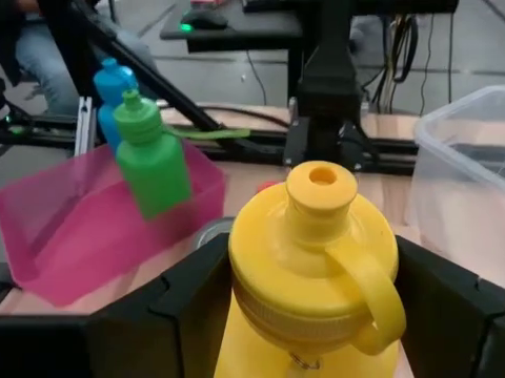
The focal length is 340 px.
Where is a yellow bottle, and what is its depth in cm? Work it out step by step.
Pixel: (311, 263)
Edges: (233, 269), (397, 269)
Size in the image = 397 - 233 = 164 px
Actual size ≈ 4.1 cm
Distance from the camera = focal length × actual size / size in the image = 340 × 4.1 / 164 = 8.5 cm
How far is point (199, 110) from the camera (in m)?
0.532
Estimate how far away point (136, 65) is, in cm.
48.9
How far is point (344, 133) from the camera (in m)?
0.556
